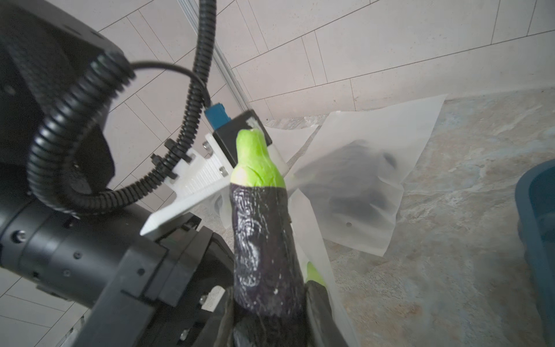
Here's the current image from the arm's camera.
Query: What is the distance between the camera and the surface at 266,258? Roughly is fine. Spell it out.
Result: seventy-nine millimetres
Query: depth of the surface at 465,117
Roughly is fine. Spell it out.
Result: three hundred forty-three millimetres
Query: The surface at 69,285 is how far from the camera? Roughly is fine. Spell it out.
Result: one hundred five millimetres
Query: How far is the surface at 311,62 from where the picture was taken? Roughly is fine. Spell it out.
Result: five hundred thirteen millimetres
Query: Which is closest to the camera between the surface at 128,290 and the surface at 357,308?
Result: the surface at 128,290
Query: Estimate how far from the lens the surface at 223,160 is. Roughly is fine. Spell it out.
Result: one hundred thirty-four millimetres
Query: Measure how far the surface at 223,160 and the surface at 357,308 are from each other. Roughly is fine. Spell it out.
Result: two hundred forty-five millimetres
